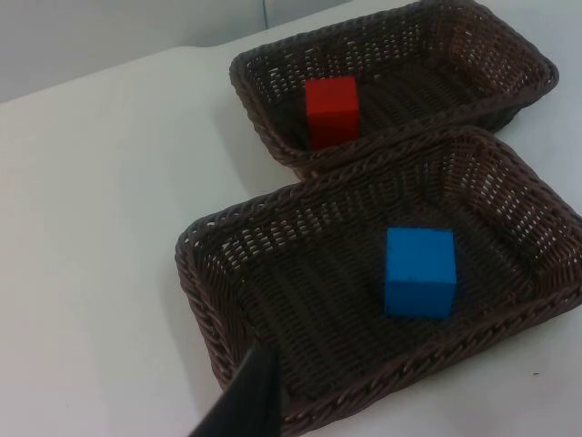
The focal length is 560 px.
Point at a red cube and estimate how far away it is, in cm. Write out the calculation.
Pixel: (332, 109)
Endpoints: (306, 115), (359, 109)
Apparent size = √((359 − 306)² + (115 − 109)²) = 53 px
Actual size ≈ 4.9 cm
Depth = focal length × actual size ÷ apparent size = 560 × 4.9 ÷ 53 = 51.8 cm
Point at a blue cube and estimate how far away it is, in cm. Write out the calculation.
Pixel: (418, 271)
Endpoints: (419, 316), (422, 229)
Apparent size = √((422 − 419)² + (316 − 229)²) = 87 px
Actual size ≈ 6.8 cm
Depth = focal length × actual size ÷ apparent size = 560 × 6.8 ÷ 87 = 43.8 cm
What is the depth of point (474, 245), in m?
0.479
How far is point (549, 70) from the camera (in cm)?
53.4
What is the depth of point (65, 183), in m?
0.582
